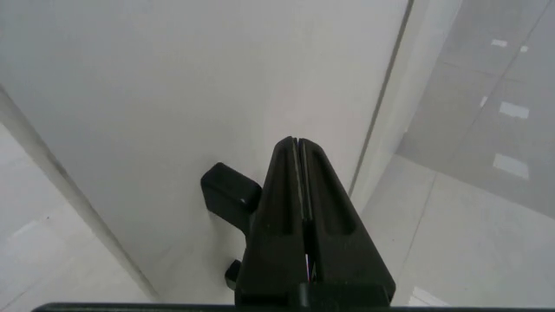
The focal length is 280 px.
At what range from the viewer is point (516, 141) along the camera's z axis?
91.0 centimetres

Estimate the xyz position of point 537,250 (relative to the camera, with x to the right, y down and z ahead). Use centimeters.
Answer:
(83.5, 30.3, 89.1)

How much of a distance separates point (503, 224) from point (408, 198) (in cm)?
31.3

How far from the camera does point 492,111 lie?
902mm

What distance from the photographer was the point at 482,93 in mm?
892

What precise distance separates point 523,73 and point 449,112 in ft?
0.726

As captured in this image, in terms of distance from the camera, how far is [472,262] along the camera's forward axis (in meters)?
0.861

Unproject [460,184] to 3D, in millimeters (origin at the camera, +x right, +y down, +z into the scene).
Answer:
(730, 112, 1101)

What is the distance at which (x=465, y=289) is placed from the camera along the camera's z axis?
795mm

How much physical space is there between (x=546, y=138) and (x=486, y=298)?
0.520 metres

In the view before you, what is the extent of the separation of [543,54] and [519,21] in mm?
112

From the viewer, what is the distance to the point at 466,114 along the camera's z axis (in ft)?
3.129

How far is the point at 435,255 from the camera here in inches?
34.44

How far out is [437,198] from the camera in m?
1.045

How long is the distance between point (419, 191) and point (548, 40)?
0.578 m

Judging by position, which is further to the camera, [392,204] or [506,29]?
[392,204]

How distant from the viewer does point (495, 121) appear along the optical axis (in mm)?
915

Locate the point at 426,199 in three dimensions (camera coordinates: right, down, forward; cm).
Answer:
(56.0, 16.3, 104.1)

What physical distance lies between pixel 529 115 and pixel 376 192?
1.696 ft

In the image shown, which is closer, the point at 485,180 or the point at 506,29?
the point at 506,29
